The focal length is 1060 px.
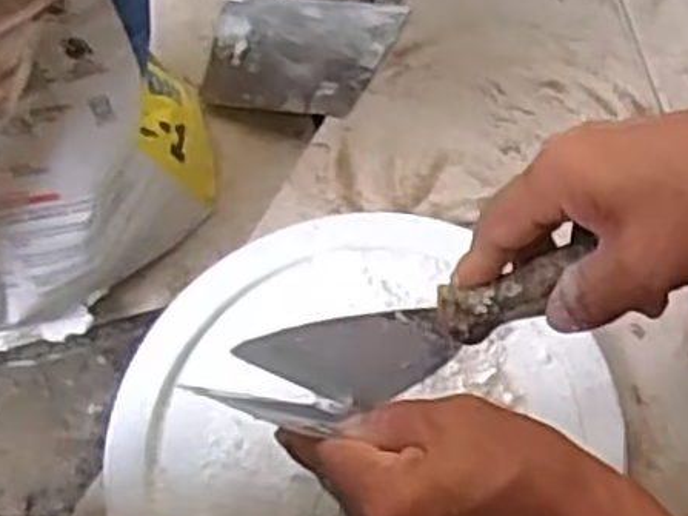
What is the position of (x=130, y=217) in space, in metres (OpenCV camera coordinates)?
(-0.131, -0.024, 0.690)

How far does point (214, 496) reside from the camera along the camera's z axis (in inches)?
24.75

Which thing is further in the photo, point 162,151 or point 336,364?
point 162,151

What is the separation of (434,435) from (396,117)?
14.50 inches

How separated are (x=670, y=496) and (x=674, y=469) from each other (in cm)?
1.7

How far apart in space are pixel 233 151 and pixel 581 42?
0.863 ft

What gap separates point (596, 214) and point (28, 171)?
1.176 ft

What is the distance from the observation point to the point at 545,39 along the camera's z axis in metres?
0.753

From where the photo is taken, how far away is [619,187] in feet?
1.213

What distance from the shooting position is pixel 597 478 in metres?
0.391

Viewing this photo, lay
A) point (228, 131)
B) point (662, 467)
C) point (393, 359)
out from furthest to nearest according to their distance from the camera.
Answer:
point (228, 131) → point (662, 467) → point (393, 359)

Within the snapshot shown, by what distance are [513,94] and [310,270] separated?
0.639 feet

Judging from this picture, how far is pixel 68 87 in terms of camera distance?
0.593m

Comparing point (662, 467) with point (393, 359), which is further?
point (662, 467)

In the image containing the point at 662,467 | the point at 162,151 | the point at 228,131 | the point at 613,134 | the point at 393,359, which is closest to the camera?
the point at 613,134

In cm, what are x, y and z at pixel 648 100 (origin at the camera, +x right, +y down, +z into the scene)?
(20.9, -10.8, 71.6)

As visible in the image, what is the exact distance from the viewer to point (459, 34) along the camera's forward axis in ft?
2.488

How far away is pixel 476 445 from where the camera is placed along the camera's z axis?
0.400m

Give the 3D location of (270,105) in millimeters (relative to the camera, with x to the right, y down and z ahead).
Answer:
(-50, -107, 768)

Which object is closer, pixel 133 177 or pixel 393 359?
pixel 393 359

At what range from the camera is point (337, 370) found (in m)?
0.505

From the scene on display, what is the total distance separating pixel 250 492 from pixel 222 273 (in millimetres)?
146

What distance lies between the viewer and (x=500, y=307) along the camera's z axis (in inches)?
17.38
